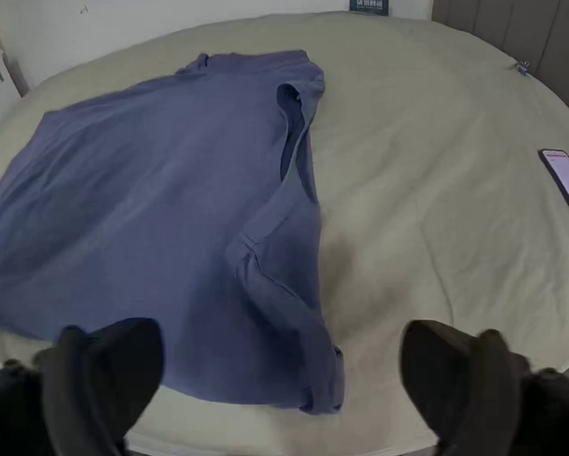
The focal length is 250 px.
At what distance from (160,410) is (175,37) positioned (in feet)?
3.229

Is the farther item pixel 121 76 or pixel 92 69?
pixel 92 69

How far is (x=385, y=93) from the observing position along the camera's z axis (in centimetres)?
30.4

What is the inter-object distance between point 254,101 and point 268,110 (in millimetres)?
29

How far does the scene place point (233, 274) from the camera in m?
0.208

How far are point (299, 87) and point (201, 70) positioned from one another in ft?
0.623

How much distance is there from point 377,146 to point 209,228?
7.48 inches

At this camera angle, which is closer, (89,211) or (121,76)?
(89,211)

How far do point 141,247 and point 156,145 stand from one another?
130 millimetres

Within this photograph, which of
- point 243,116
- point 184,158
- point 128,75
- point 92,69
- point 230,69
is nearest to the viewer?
point 184,158

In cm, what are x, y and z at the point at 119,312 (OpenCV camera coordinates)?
(-14.9, 8.0, 19.1)

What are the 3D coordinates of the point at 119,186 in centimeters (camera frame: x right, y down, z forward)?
(-18.3, -4.2, 23.8)

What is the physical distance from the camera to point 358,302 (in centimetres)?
17.0

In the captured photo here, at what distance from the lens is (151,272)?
212mm

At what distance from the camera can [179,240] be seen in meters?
0.227

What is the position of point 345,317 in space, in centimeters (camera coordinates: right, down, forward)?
(4.2, 6.2, 16.5)

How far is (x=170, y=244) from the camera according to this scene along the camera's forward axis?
22.6cm

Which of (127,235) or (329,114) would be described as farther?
(329,114)

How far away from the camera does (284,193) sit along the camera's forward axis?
0.215 m

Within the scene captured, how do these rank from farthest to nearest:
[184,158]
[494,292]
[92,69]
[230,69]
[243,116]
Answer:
[92,69] → [230,69] → [243,116] → [184,158] → [494,292]

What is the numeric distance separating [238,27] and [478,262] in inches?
33.29

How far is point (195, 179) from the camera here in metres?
0.231

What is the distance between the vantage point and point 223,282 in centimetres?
20.6
